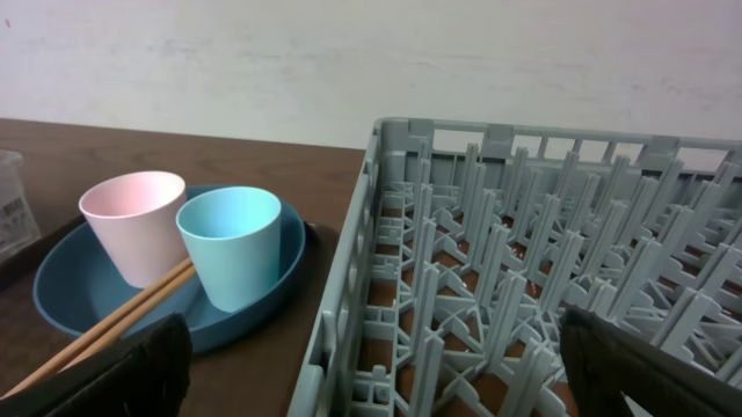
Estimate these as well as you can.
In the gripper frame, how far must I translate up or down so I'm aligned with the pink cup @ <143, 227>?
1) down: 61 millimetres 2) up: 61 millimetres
1
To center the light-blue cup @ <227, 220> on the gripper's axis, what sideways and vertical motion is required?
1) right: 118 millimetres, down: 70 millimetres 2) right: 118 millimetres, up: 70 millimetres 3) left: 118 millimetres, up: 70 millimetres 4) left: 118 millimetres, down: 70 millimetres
4
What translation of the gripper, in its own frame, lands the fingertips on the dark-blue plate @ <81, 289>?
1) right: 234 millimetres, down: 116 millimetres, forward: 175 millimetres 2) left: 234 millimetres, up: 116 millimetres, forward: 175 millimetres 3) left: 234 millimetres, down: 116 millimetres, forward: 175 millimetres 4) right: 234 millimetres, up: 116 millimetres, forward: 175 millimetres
3
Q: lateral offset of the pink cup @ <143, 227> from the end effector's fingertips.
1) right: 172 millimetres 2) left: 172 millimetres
2
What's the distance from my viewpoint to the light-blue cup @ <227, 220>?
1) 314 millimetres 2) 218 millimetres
1
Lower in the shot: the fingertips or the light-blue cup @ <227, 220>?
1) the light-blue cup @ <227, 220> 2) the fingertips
2
